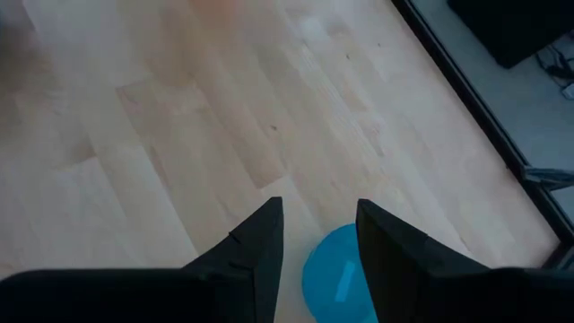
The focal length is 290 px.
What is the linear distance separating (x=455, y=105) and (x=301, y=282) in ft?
1.266

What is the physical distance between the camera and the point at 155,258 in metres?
0.283

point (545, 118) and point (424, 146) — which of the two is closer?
point (424, 146)

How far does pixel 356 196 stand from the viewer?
0.372 meters

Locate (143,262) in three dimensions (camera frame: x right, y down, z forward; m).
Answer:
(-0.141, 0.096, 0.279)

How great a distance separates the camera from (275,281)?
8.9 cm

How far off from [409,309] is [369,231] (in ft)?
0.087

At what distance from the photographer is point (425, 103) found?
463mm

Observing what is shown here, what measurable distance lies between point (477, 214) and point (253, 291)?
462 mm

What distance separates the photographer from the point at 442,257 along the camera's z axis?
0.062 meters

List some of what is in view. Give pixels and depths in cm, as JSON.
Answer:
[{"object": "small round cyan plastic bowl", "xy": [336, 280], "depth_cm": 32.7}]

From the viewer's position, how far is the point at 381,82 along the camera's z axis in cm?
44.8

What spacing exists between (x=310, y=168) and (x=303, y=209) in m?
0.053

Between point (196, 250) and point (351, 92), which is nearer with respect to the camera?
point (196, 250)

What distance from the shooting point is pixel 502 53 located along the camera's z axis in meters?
1.791

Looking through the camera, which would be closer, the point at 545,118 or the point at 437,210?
the point at 437,210

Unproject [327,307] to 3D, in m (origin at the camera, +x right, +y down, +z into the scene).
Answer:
(0.042, 0.155, 0.311)

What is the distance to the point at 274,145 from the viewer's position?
36.0cm
